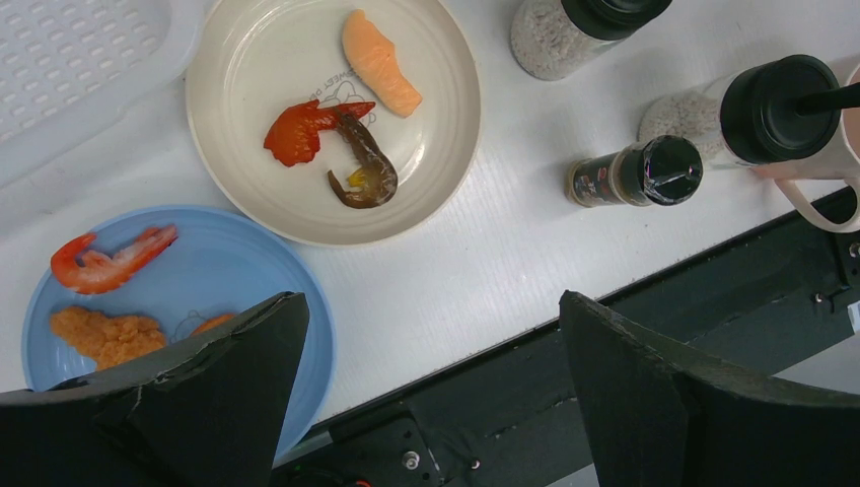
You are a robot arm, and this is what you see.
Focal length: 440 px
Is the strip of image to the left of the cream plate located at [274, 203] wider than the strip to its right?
no
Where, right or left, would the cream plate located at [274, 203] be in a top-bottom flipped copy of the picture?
left
